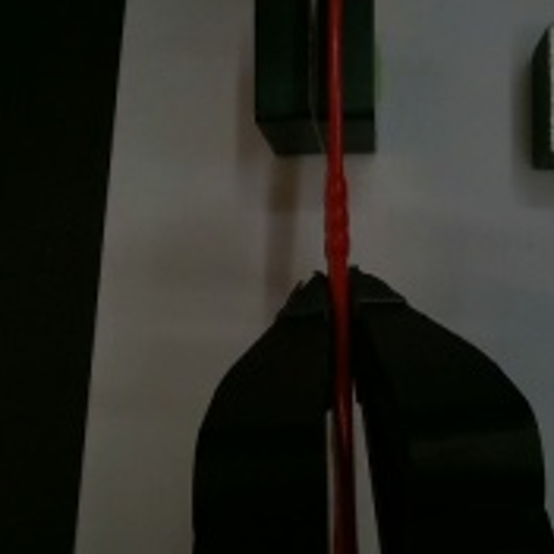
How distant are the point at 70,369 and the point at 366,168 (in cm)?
12.1

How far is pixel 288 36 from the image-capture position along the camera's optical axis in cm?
14.4

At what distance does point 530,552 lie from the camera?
0.221 ft

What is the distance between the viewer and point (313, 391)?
3.25 inches

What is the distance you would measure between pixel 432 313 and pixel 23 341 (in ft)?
0.492

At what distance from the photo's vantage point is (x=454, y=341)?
0.297 ft

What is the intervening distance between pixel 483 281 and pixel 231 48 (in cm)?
11.1

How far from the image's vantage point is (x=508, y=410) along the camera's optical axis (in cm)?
7.2

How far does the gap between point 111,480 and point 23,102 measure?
4.47 inches

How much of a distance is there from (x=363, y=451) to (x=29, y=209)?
142mm

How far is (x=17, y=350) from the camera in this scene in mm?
193

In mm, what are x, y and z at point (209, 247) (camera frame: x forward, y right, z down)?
(182, -24, -8)

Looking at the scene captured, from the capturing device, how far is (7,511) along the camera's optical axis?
0.627ft

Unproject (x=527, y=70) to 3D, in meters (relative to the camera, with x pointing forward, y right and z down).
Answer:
(0.161, 0.087, -0.054)

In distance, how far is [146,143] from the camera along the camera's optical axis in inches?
7.42

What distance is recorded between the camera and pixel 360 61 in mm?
142

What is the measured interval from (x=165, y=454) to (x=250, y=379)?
4.21 inches

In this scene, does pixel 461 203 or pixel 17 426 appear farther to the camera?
pixel 17 426

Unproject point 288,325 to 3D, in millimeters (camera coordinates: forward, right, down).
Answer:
(103, 2, 7)

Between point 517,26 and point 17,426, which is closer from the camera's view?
point 517,26

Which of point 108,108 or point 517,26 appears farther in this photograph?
point 108,108
